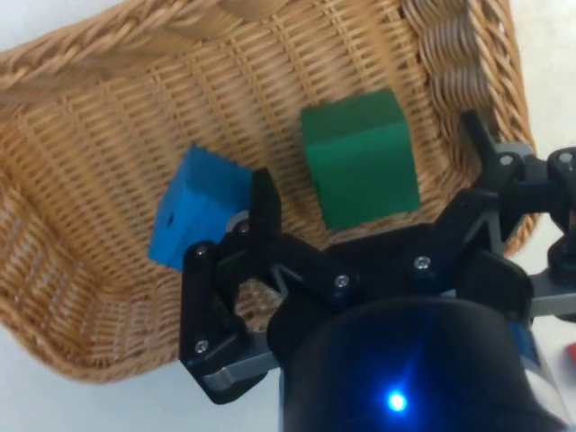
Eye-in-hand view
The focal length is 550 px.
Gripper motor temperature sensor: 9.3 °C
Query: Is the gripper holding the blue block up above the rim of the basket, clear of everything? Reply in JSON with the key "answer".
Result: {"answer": "no"}
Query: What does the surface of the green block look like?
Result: It looks smooth and plain, with a solid green colour.
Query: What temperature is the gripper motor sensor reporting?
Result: 9.3 °C
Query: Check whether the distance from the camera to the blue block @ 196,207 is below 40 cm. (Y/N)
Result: Y
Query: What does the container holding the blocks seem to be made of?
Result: Wicker or rattan
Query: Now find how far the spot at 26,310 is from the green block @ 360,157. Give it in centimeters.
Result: about 21.0 cm
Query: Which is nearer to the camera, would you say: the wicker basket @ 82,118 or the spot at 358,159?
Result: the spot at 358,159
